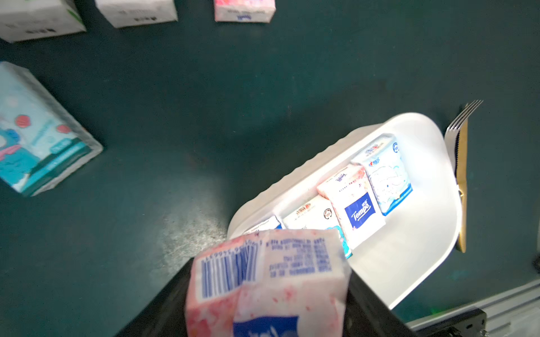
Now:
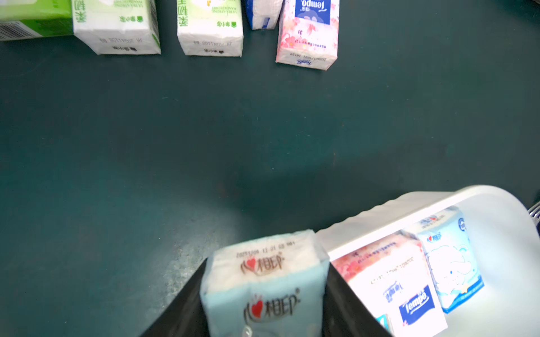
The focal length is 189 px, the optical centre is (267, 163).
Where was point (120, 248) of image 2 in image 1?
[109, 230]
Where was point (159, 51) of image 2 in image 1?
[83, 29]
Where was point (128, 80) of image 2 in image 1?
[59, 67]
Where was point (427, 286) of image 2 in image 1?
[369, 199]
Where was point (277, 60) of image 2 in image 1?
[216, 19]
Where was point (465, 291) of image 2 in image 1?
[398, 197]
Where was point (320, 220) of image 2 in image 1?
[286, 167]
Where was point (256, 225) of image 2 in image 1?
[229, 185]
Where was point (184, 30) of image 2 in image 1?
[104, 1]
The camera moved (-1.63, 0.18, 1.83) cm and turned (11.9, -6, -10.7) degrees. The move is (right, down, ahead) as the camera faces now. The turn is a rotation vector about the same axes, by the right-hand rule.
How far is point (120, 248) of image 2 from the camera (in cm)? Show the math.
Match in image 1: (109, 230)
Lens distortion: small, but non-square pixels can throw off triangulation
Depth by eye ≈ 15.9 cm
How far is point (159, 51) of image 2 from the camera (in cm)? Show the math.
Match in image 1: (83, 29)
Lens distortion: small, but non-square pixels can throw off triangulation
Depth by eye ≈ 16.5 cm
